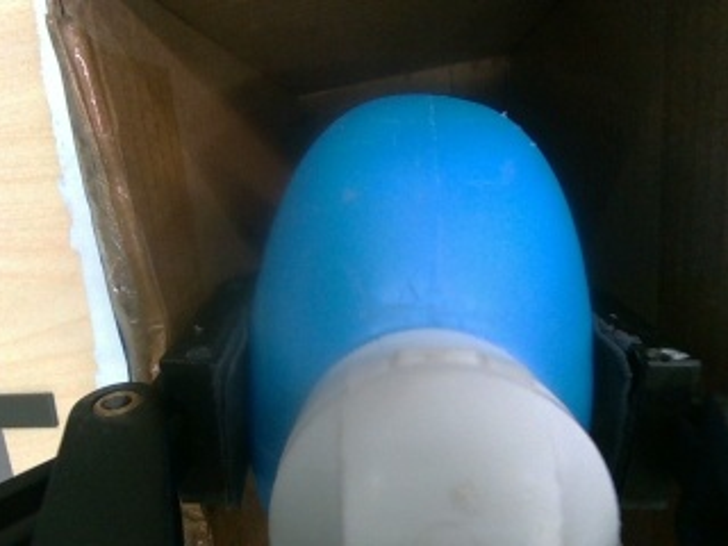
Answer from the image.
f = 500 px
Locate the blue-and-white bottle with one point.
(424, 299)
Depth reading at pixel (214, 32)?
11.4 centimetres
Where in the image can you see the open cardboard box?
(180, 228)
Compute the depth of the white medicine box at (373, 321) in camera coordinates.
Not found
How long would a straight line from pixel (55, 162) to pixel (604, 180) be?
26.6 centimetres
